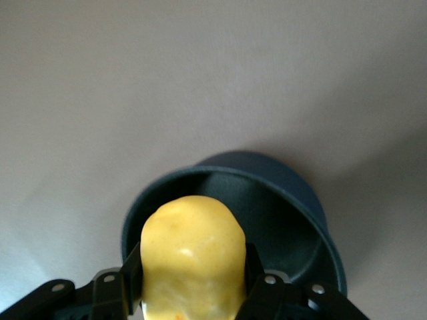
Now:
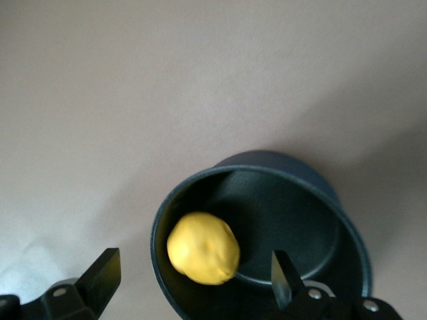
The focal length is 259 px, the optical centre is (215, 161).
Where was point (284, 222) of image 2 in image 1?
[265, 224]
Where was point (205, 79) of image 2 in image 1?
[182, 73]
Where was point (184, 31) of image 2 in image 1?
[159, 23]
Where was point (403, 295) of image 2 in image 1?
[390, 303]
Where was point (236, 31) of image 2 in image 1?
[213, 22]
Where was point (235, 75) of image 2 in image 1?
[212, 69]
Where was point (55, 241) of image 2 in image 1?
[37, 242]
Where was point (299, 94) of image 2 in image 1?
[279, 88]
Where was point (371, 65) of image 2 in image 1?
[354, 57]
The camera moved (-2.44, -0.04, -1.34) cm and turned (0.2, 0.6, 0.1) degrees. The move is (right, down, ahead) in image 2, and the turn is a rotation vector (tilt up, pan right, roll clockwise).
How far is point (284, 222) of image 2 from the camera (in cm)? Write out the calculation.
Same point in image 1: (265, 224)
Lens distortion: small
Without the rotation = (265, 224) rotated by (-0.2, -0.6, -0.1) degrees = (262, 225)
Shift in x = 262 - 284 = -22 px
Pixels from centre = 262 - 215 = 47 px
Depth = (focal length × move right - pixels from centre × move ahead) / shift = (259 × (-2.44) - 47 × (-1.34)) / (-22) = (-631.96 - (-62.98)) / (-22) = -568.98 / (-22) = 25.9 cm
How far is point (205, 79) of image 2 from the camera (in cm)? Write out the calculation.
Same point in image 1: (182, 73)
Lens distortion: small
Without the rotation = (182, 73) rotated by (-0.2, -0.6, -0.1) degrees = (179, 74)
Shift in x = 179 - 205 = -26 px
Pixels from centre = 179 - 215 = -36 px
Depth = (focal length × move right - pixels from centre × move ahead) / shift = (259 × (-2.44) - (-36) × (-1.34)) / (-26) = (-631.96 - 48.24) / (-26) = -680.2 / (-26) = 26.2 cm
